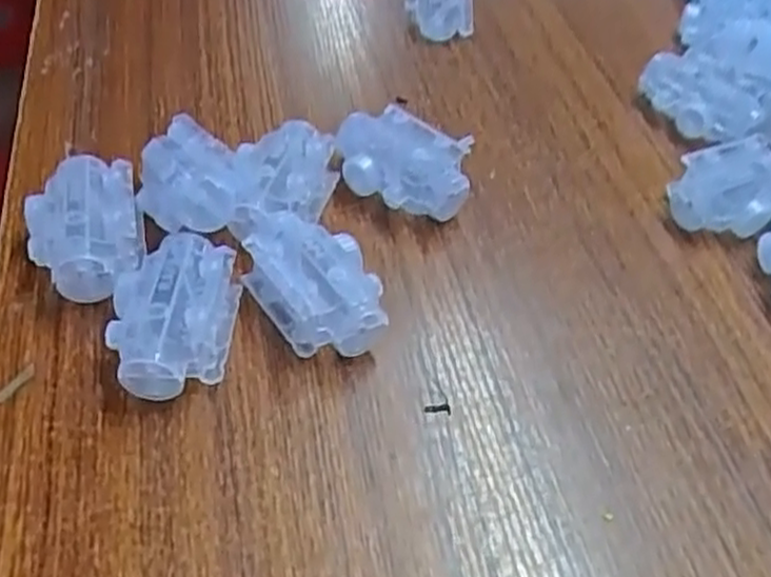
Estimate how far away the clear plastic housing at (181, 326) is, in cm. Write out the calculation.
Edge pixels: (173, 234), (173, 398)
True span ≈ 6.5 cm
Span in the image = 398 − 234 = 164 px
Focal length ≈ 810 px
Depth = focal length × true span / span in the image = 810 × 6.5 / 164 = 32.1 cm
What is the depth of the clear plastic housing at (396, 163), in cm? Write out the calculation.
Edge pixels: (335, 135), (469, 189)
True span ≈ 6.9 cm
Span in the image = √((469 − 335)² + (189 − 135)²) = 144 px
Depth = focal length × true span / span in the image = 810 × 6.9 / 144 = 38.8 cm
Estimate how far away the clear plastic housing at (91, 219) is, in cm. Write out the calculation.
Edge pixels: (84, 154), (85, 304)
True span ≈ 6.3 cm
Span in the image = √((85 − 84)² + (304 − 154)²) = 150 px
Depth = focal length × true span / span in the image = 810 × 6.3 / 150 = 34.0 cm
